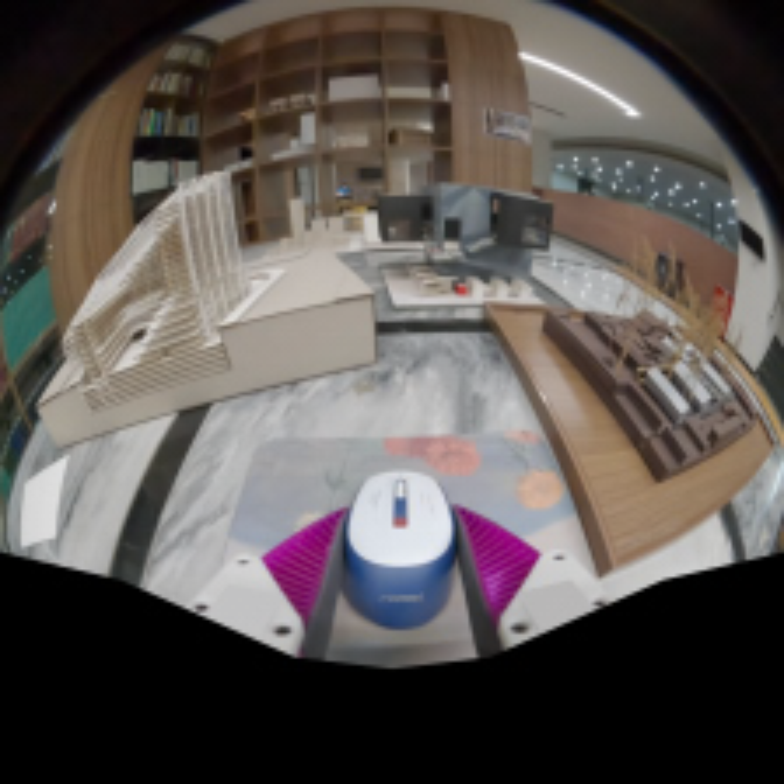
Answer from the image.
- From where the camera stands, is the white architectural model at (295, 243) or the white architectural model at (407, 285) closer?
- the white architectural model at (407, 285)
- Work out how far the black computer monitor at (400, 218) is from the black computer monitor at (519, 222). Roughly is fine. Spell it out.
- twenty-three centimetres
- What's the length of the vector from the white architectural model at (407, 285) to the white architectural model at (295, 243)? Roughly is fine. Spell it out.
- eighty-three centimetres
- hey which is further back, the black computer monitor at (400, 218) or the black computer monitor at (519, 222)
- the black computer monitor at (400, 218)
